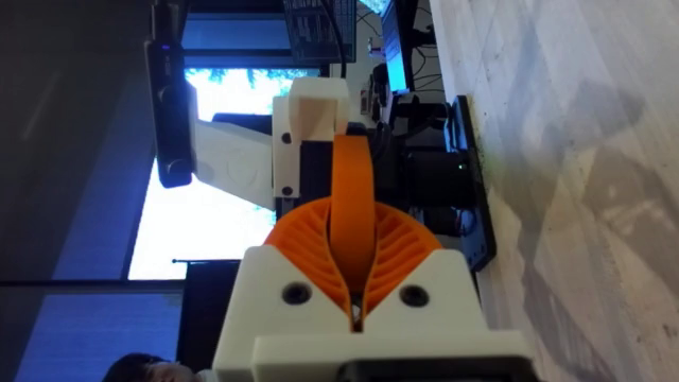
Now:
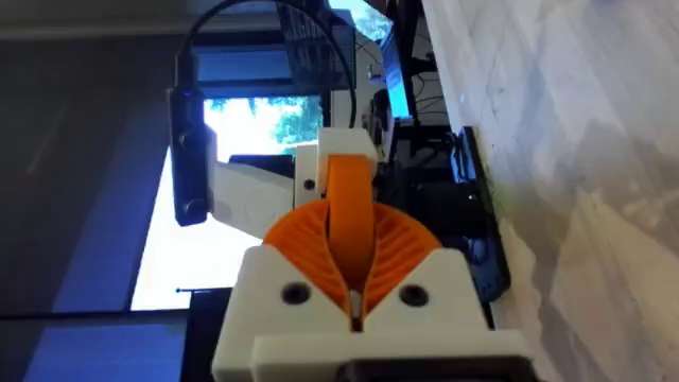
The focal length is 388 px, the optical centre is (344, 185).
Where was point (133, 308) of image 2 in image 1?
[130, 277]
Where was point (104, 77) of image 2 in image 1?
[99, 45]
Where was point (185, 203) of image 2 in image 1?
[167, 163]
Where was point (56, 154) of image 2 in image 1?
[51, 122]
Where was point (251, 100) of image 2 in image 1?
[250, 72]
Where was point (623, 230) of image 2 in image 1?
[607, 193]
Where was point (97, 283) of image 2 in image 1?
[94, 252]
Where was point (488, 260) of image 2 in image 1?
[475, 230]
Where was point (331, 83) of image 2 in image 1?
[330, 55]
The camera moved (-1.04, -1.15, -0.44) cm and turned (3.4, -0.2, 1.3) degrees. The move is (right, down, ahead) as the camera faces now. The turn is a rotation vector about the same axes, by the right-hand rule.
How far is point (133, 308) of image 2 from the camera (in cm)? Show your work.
Match in image 1: (130, 277)
Lens distortion: small
With the camera's turn undone = (130, 277) rotated by (-3.4, 0.2, -1.3) degrees = (131, 306)
Disparity in x = 131 - 133 = -2 px, too small to triangulate
Estimated depth ≈ 218.7 cm
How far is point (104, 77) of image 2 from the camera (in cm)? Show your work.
Match in image 1: (99, 45)
Lens distortion: small
With the camera's turn undone = (99, 45) rotated by (-3.4, 0.2, -1.3) degrees = (103, 76)
Disparity in x = 103 - 104 = -1 px, too small to triangulate
Estimated depth ≈ 291.2 cm
